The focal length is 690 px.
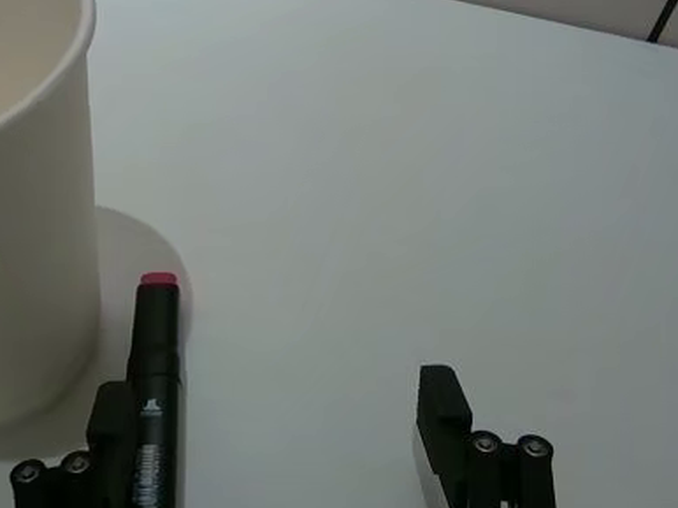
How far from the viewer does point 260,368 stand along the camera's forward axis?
0.244 metres

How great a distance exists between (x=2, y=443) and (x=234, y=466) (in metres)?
0.072

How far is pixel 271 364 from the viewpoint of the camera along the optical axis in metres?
0.246

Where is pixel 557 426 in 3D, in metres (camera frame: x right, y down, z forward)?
(0.073, 0.057, 0.248)

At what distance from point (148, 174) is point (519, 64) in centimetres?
18.5

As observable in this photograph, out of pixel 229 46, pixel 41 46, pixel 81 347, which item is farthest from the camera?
pixel 229 46

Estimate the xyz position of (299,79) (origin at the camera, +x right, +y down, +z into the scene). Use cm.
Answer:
(-1.9, -8.2, 32.1)

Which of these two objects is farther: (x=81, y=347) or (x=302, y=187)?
(x=302, y=187)

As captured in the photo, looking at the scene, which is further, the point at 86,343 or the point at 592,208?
the point at 592,208

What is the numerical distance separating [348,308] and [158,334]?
0.078 metres

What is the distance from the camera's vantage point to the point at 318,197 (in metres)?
0.288

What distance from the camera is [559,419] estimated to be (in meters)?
0.250

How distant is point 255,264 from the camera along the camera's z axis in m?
0.268

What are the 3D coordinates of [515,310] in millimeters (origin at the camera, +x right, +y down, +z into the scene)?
(65, 20, 271)

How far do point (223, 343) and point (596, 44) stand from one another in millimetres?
239

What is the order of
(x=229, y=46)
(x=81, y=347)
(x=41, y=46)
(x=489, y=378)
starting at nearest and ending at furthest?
(x=41, y=46) → (x=81, y=347) → (x=489, y=378) → (x=229, y=46)

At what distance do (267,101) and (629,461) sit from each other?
19.9 centimetres

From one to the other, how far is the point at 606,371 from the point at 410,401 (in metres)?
0.074

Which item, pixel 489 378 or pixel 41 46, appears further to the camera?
pixel 489 378

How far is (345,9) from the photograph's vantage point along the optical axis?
0.350 meters

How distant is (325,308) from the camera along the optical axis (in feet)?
0.859

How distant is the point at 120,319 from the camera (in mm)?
245

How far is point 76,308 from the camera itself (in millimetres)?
194
